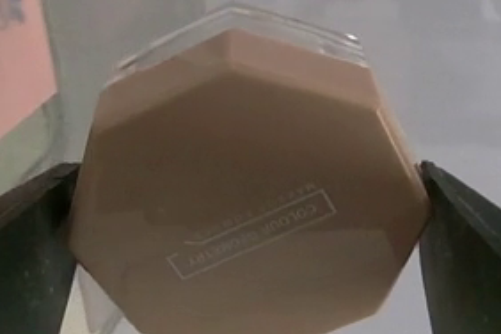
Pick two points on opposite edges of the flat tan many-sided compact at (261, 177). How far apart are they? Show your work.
Actual span ~ 6.3 cm
Edges: (80, 263), (390, 117)
Span in the image = sqrt((390 - 80)**2 + (263 - 117)**2) = 343 px
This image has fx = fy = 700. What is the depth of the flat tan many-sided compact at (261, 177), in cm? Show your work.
Distance from the camera = focal length * actual span / span in the image = 700 * 6.3 / 343 = 12.9 cm
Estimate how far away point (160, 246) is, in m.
0.127
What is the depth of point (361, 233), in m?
0.125
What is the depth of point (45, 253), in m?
0.123
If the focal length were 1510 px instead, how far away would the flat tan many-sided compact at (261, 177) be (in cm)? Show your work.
Distance from the camera = focal length * actual span / span in the image = 1510 * 6.3 / 343 = 27.7 cm
